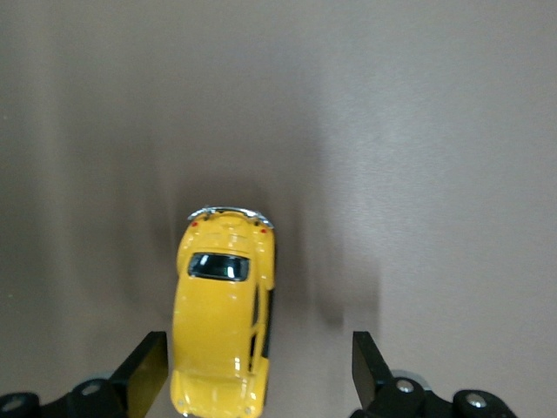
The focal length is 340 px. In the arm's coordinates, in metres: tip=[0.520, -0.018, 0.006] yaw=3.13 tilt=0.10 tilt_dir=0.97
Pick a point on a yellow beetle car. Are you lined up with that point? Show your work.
Yellow beetle car: pixel (222, 318)
Spot straight below the gripper: (260, 340)
Error right in the picture ≈ -0.011 m
Error up in the picture ≈ 0.026 m
Picture right, in the arm's axes = (cos(yaw), sin(yaw)) = (cos(3.13), sin(3.13)) = (-1.000, 0.012)
Picture up, in the arm's axes = (-sin(yaw), cos(yaw)) = (-0.012, -1.000)
Move = error right · picture right + error up · picture up = -0.011 · (-1.000, 0.012) + 0.026 · (-0.012, -1.000) = (0.011, -0.026) m
Target = tip + move = (0.520, -0.018) + (0.011, -0.026) = (0.531, -0.044) m
Distance to move = √(0.011² + (-0.026)²) = 0.028 m
Lined up (within 0.02 m)? 0.028 ≥ 0.02, so no
